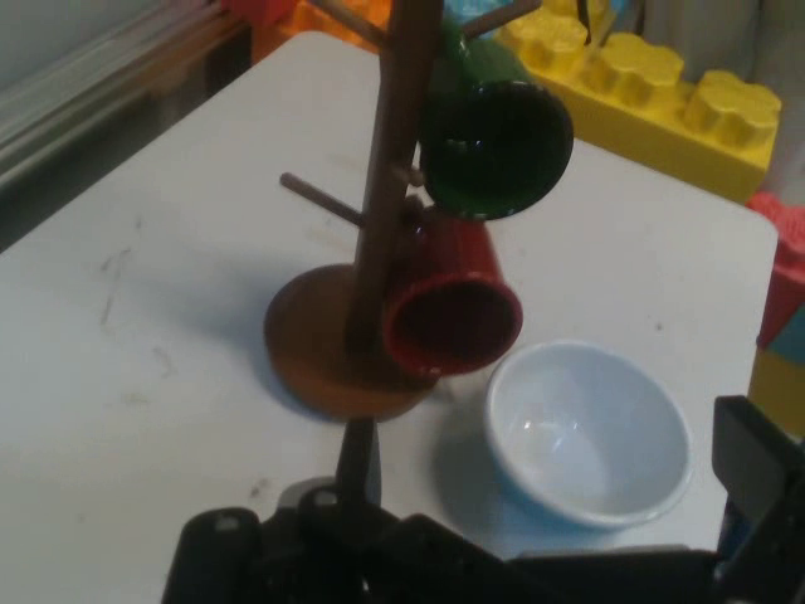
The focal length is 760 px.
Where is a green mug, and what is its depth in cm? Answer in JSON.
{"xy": [496, 132], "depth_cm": 49.8}
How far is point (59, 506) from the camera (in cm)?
48.2
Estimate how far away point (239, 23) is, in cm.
105.7
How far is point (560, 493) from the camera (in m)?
0.537
